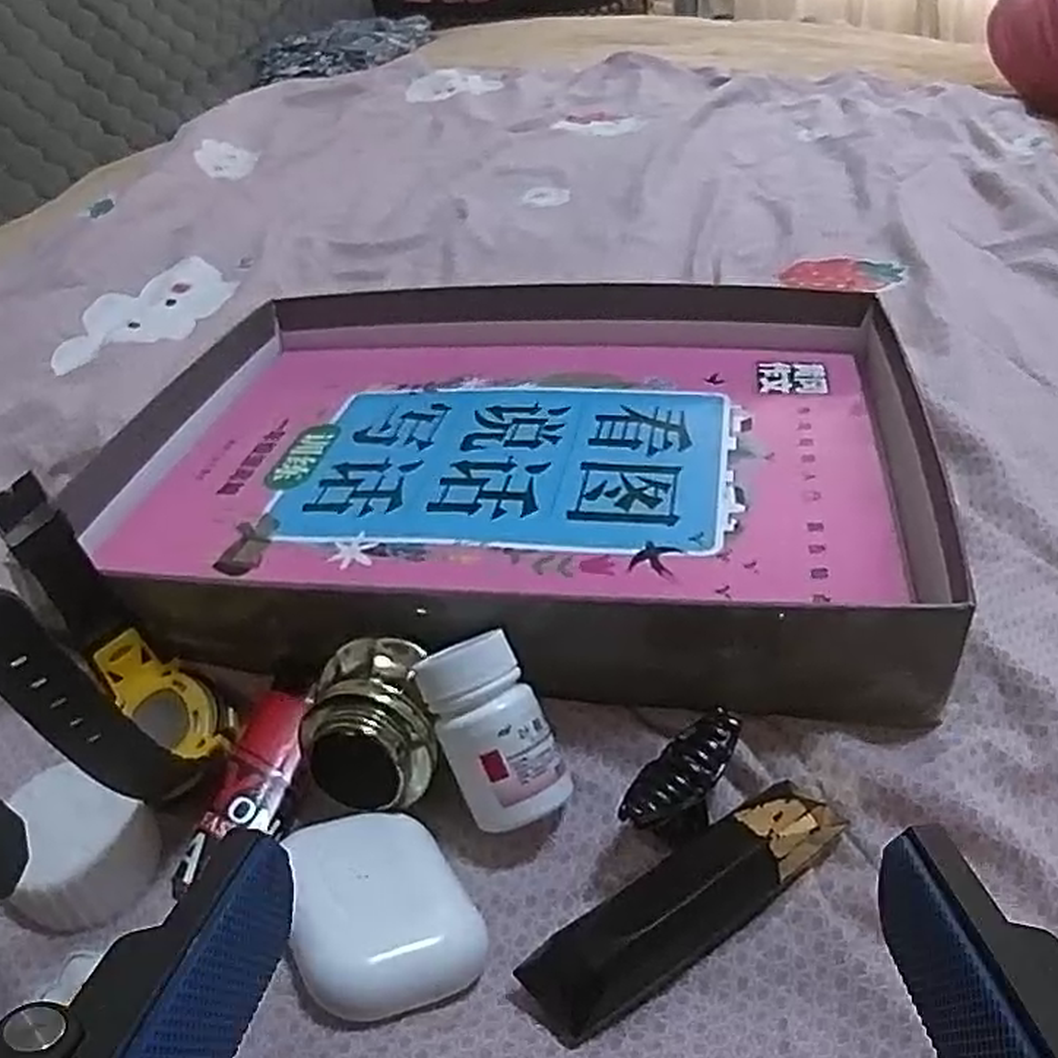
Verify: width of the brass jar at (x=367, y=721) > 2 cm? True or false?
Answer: true
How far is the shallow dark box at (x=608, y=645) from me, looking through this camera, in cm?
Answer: 23.3 cm
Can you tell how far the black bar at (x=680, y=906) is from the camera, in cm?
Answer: 18.8 cm
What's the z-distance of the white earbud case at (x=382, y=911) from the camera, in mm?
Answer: 189 mm
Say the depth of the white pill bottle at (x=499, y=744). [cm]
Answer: 21.3 cm
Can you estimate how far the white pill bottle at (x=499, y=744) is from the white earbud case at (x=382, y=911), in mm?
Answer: 49 mm
